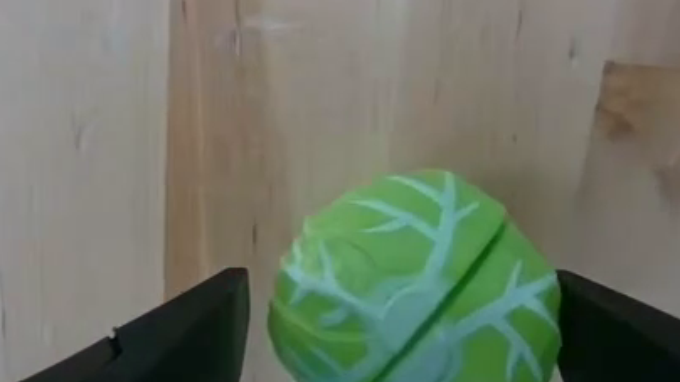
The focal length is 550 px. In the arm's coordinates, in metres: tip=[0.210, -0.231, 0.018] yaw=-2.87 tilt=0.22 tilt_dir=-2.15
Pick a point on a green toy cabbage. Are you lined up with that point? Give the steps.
Green toy cabbage: at (416, 318)
Going straight down, the gripper lands at: (400, 292)
Offset right in the image ≈ -0.004 m
Offset up in the image ≈ 0.005 m, after correcting for the viewing angle (in raw pixels, the point is below the landing spot)
Image right, in the arm's axes = (cos(yaw), sin(yaw)) = (cos(-2.87), sin(-2.87)) = (-0.963, -0.268)
Image up, in the arm's axes = (-sin(yaw), cos(yaw)) = (0.268, -0.963)
Move = offset right × image right + offset up × image up = -0.004 × (-0.963, -0.268) + 0.005 × (0.268, -0.963) = (0.005, -0.004) m
Target = tip + move = (0.210, -0.231) + (0.005, -0.004) = (0.215, -0.235) m
Distance to move = √(0.005² + (-0.004)²) = 0.006 m
Lined up (within 0.02 m)? 0.006 < 0.02, so yes
